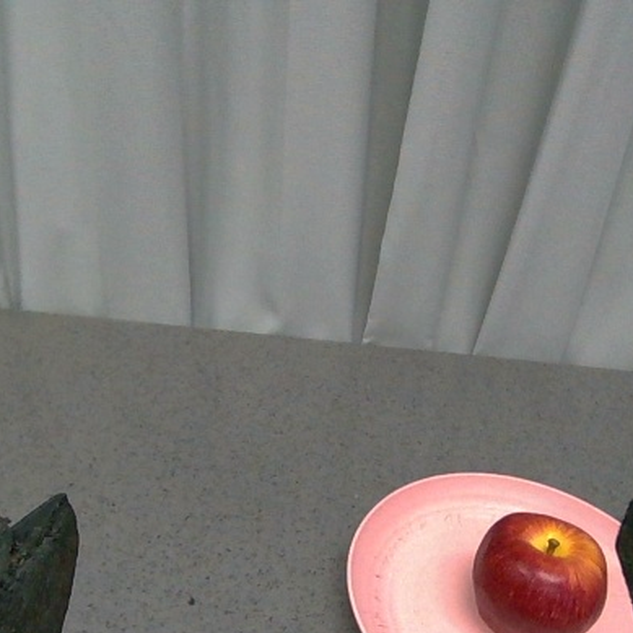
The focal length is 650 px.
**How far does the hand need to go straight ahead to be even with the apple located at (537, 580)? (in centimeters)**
19.3 cm

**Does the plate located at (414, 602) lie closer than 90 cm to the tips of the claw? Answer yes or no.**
Yes

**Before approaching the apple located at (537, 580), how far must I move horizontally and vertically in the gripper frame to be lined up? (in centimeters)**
13.8 cm to the right, 21.0 cm down

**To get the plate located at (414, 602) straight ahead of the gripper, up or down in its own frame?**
Down

